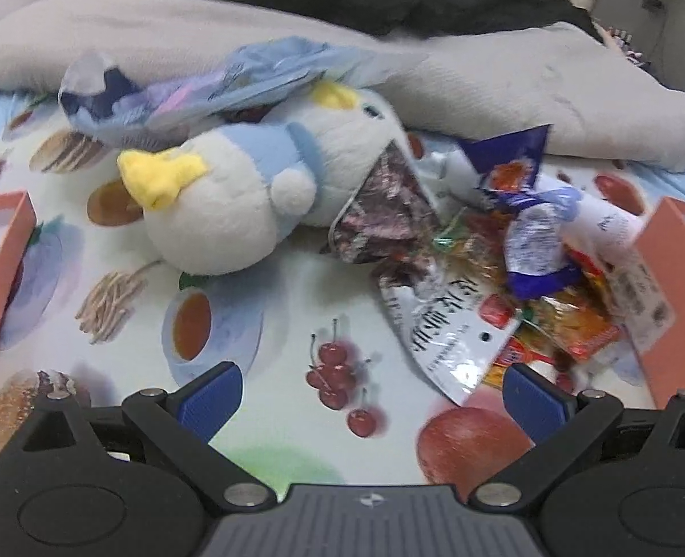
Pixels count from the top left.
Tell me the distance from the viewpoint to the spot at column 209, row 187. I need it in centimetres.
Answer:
~24.1 centimetres
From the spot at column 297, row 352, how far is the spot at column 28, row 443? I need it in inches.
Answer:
~8.4 inches
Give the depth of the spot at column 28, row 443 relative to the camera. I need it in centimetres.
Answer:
~6.8 centimetres
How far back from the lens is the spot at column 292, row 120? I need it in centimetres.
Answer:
~29.8 centimetres
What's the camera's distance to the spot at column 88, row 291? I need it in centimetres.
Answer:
~27.5 centimetres
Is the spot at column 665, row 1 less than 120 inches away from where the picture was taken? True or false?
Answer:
True
